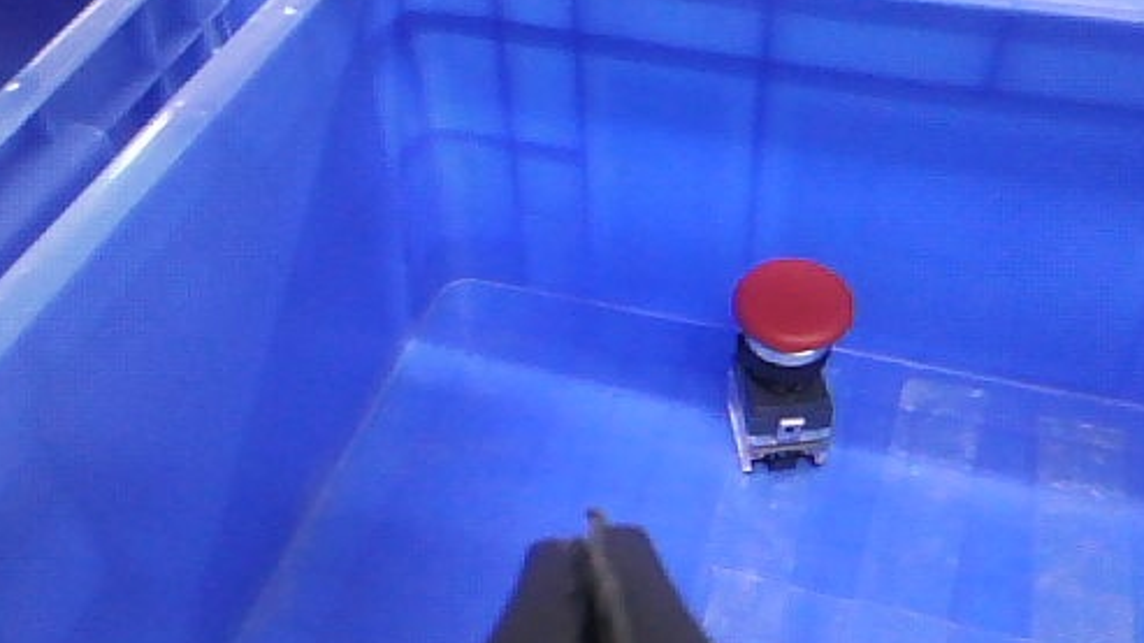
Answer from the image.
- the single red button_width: 0.037 meters.
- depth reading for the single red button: 0.350 meters.
